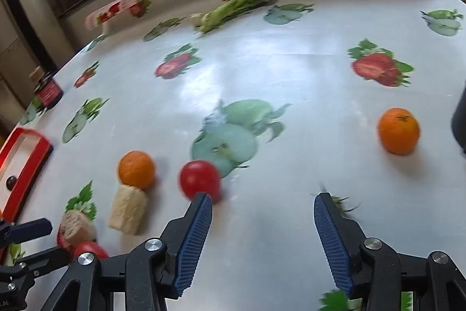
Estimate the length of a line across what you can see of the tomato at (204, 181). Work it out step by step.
True size ~ 3.1 cm
Opposite edges: (178, 177), (221, 184)
Size in pixels = sqrt((221 - 178)**2 + (184 - 177)**2) = 44 px
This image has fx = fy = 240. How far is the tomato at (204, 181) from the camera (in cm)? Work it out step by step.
Depth = focal length * true size / size in pixels = 240 * 3.1 / 44 = 16.9 cm
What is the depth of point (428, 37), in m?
0.261
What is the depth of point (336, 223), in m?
0.090
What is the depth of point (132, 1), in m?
0.433
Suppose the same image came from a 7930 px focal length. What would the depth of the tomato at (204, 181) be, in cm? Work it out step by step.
Depth = focal length * true size / size in pixels = 7930 * 3.1 / 44 = 558.7 cm
